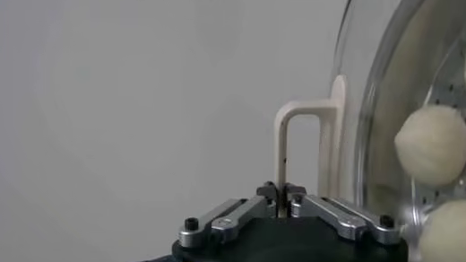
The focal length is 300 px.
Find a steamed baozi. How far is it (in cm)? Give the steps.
Position in the image: (432, 144)
Edge pixels: (432, 105), (432, 186)
Apparent span = 186 - 105 = 81 px
Real span ~ 8.1 cm
Depth = focal length * real span / apparent span = 300 * 8.1 / 81 = 30.0 cm
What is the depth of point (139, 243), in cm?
62.7
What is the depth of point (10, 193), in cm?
60.9
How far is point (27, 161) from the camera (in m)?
0.59
